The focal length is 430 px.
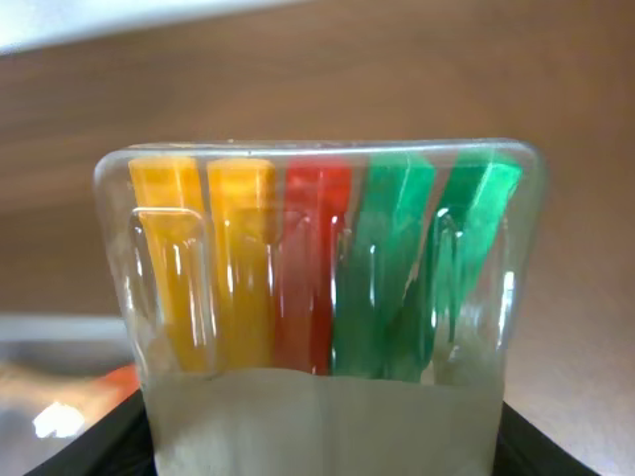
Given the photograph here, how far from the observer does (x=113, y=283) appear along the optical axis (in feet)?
1.266

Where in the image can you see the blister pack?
(324, 329)

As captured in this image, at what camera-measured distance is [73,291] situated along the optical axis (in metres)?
0.391

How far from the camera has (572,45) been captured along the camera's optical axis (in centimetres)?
34.5

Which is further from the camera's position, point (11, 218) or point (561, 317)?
point (11, 218)

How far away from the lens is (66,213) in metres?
0.397

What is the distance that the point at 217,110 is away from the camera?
15.06 inches

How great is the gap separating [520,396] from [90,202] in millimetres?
405

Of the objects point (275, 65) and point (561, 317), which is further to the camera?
point (275, 65)

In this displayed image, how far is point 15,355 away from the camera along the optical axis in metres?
0.396

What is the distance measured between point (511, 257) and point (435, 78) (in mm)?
159

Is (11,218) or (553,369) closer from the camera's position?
(553,369)

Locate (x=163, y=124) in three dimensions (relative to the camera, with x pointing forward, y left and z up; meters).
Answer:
(0.389, 0.141, 0.103)

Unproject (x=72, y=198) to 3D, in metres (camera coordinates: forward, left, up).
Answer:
(0.397, 0.230, 0.037)

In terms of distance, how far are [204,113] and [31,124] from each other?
177mm

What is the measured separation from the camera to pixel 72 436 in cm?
38.4

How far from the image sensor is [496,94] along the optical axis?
0.350 metres

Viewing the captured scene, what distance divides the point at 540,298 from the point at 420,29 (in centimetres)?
24.2
